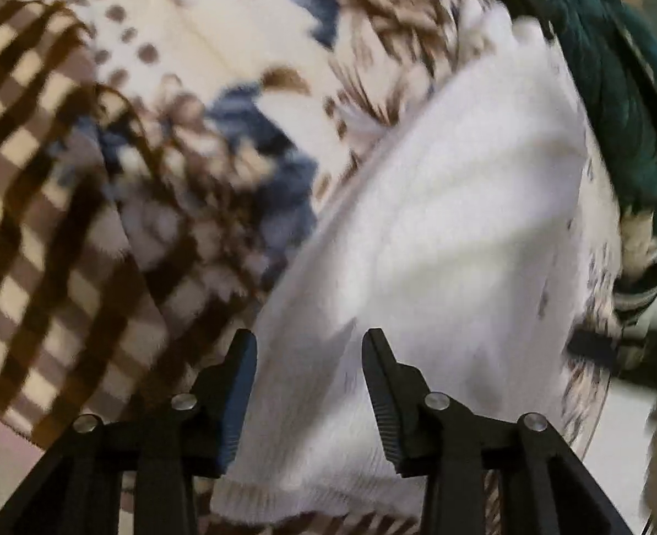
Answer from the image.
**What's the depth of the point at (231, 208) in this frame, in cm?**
17.6

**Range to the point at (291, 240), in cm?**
19.5

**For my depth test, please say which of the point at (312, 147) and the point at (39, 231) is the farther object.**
point at (312, 147)

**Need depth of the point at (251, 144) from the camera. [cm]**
18.1

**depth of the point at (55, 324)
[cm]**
12.2

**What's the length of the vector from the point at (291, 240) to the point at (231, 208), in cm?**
4.0

